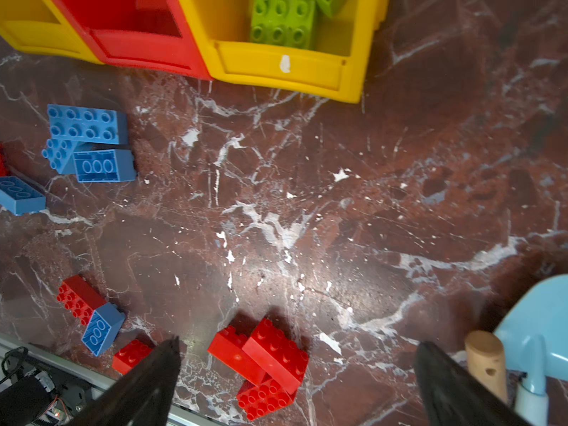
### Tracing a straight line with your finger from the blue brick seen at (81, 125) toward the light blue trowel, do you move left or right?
Right.

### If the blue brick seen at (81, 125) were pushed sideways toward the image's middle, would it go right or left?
Right.

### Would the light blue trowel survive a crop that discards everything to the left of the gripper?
Yes.

